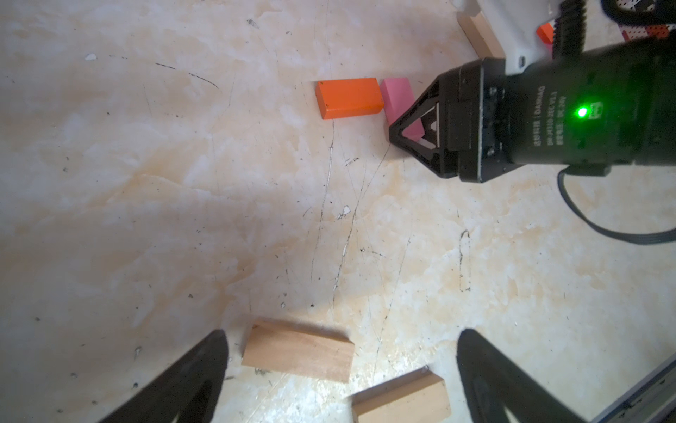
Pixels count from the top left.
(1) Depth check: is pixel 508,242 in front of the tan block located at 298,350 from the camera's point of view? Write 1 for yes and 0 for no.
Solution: 0
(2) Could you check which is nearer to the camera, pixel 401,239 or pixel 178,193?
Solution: pixel 178,193
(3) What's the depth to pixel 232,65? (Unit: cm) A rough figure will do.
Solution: 21
